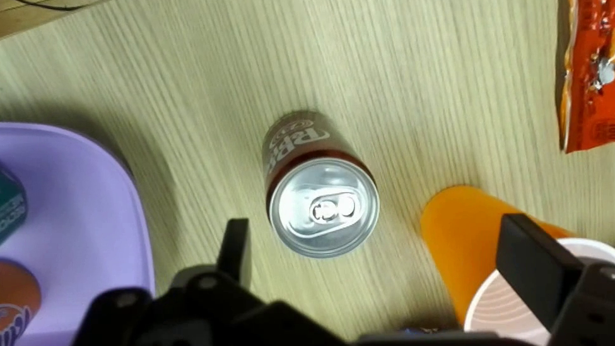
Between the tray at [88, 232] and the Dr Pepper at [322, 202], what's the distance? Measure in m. 0.192
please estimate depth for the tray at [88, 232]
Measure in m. 0.322
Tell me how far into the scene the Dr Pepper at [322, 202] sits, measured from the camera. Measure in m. 0.226
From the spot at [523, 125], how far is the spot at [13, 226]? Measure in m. 0.351
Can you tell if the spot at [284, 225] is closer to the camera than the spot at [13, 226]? yes
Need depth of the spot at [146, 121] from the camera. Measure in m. 0.306
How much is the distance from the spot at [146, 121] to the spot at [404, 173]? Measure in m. 0.184
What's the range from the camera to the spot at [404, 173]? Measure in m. 0.339
